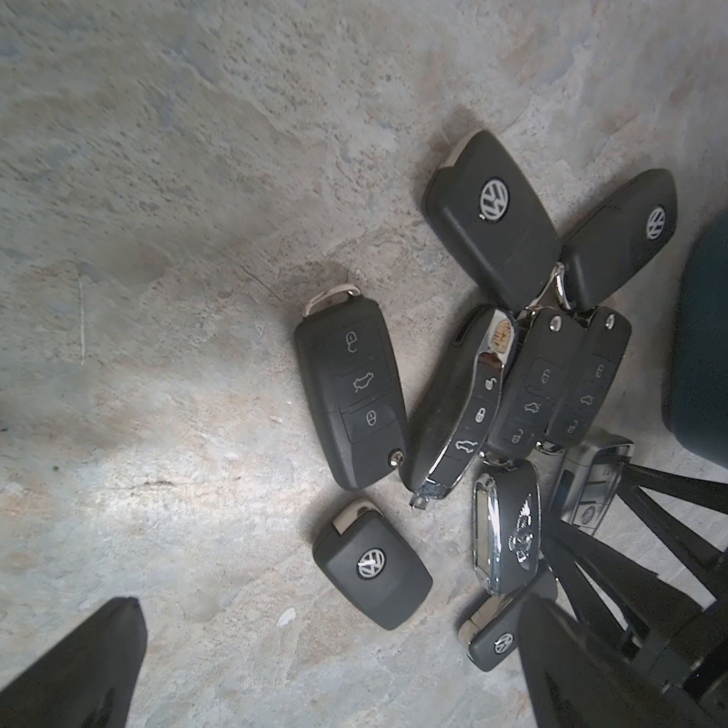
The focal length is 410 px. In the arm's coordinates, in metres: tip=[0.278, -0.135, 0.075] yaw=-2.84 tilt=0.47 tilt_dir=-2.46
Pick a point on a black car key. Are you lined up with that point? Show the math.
Black car key: at (350, 377)
Where the gripper would land: (258, 479)
Offset right in the picture ~ 0.029 m
Offset up in the picture ~ 0.038 m
Picture right, in the arm's axes = (cos(yaw), sin(yaw)) = (cos(-2.84), sin(-2.84)) = (-0.955, -0.297)
Picture up, in the arm's axes = (-sin(yaw), cos(yaw)) = (0.297, -0.955)
Move = offset right * picture right + offset up * picture up = 0.029 * (-0.955, -0.297) + 0.038 * (0.297, -0.955) = (-0.016, -0.045) m
Goal = tip + move = (0.278, -0.135) + (-0.016, -0.045) = (0.262, -0.180) m
Distance to move = sqrt((-0.016)**2 + (-0.045)**2) = 0.048 m
Lined up (within 0.02 m)? 0.048 >= 0.02, so no
